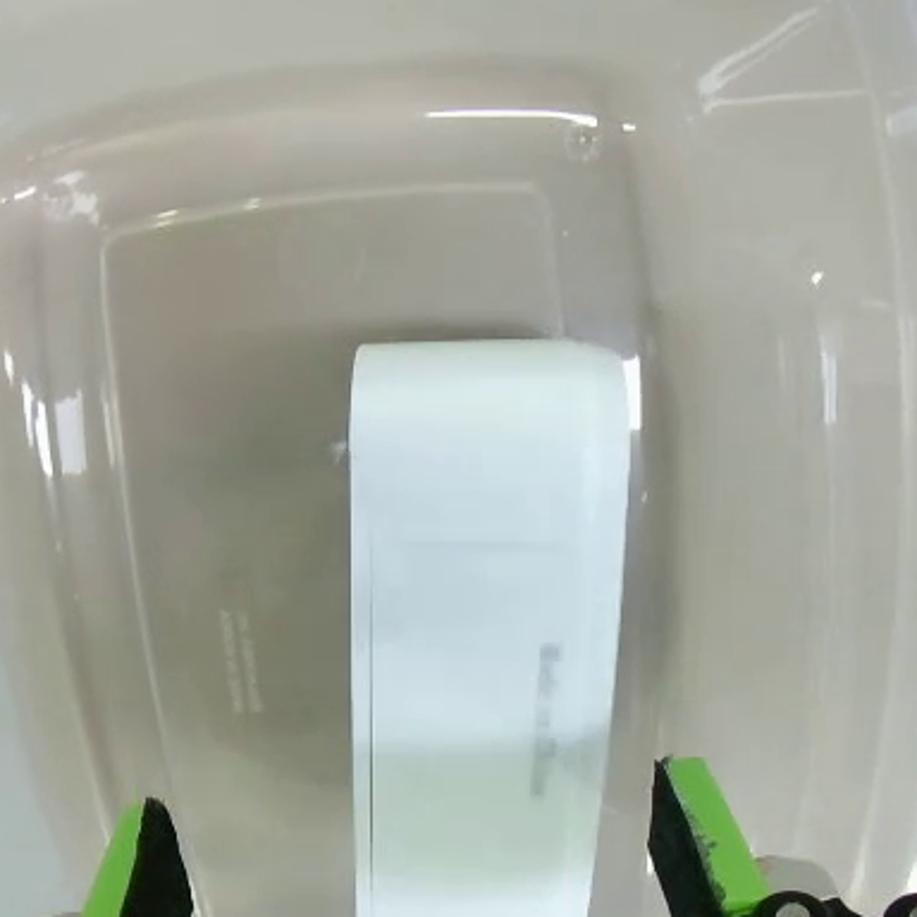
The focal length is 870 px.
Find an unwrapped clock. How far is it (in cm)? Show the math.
Pixel: (488, 693)
Endpoints: (352, 661), (617, 661)
Size in pixels = 617 − 352 = 265 px
Real size ≈ 4.6 cm
Depth = focal length × real size / size in pixels = 870 × 4.6 / 265 = 15.1 cm
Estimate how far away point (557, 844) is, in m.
0.16
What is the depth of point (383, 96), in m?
0.18
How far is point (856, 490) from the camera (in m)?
0.21
